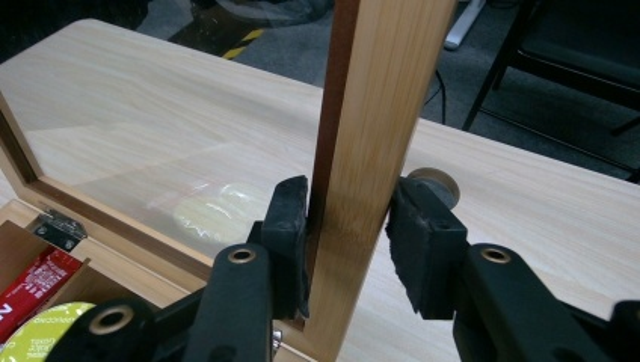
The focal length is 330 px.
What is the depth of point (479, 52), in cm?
145.5
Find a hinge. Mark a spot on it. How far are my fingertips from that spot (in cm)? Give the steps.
Where the fingertips would meet: at (345, 199), depth: about 11.2 cm
Hinge: at (59, 230), depth: about 20.0 cm
Ahead = object depth - fingertip depth = 20.0 - 11.2 = 8.8 cm
Right of the fingertips: about -16.8 cm
Down from the fingertips: about 2.4 cm
Distance = sqrt(ahead^2 + right^2 + down^2) = sqrt(8.8^2 + (-16.8)^2 + 2.4^2) = 19.1 cm
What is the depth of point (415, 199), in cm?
8.4
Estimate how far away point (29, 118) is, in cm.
36.2
